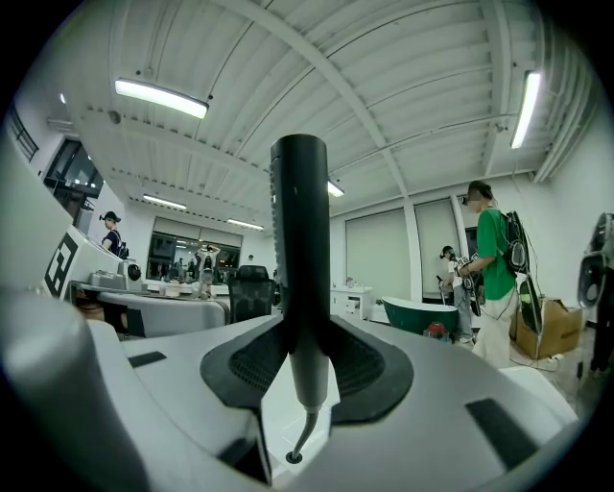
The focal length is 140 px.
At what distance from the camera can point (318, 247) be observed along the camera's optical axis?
0.073 m

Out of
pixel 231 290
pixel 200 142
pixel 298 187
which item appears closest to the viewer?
pixel 298 187

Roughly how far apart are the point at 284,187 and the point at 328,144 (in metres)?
2.375

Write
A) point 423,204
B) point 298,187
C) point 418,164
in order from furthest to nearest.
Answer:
point 423,204 > point 418,164 > point 298,187

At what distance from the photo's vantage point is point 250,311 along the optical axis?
142.0 centimetres

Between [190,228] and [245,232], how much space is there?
6.785ft

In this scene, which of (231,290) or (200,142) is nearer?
(231,290)

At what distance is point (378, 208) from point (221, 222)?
17.541 ft

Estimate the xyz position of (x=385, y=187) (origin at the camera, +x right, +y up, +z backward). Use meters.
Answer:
(1.650, 1.248, -2.851)

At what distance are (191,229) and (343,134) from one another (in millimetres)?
5540

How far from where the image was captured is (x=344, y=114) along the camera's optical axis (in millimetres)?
1399

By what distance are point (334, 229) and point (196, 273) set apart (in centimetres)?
503.3

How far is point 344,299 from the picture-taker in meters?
2.865

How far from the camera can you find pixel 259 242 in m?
5.106

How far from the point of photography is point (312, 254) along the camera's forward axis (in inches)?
2.82

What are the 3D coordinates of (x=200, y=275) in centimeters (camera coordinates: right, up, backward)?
(-353.0, -98.6, -401.8)

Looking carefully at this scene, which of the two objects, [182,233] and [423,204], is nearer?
[423,204]

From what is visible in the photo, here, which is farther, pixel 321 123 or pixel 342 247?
pixel 342 247

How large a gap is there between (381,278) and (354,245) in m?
1.066

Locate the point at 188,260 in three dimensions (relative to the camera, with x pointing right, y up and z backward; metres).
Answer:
(-4.316, -0.569, -4.272)

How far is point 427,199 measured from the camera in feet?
8.180

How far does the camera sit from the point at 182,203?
331.4 centimetres

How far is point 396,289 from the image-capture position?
2769 mm
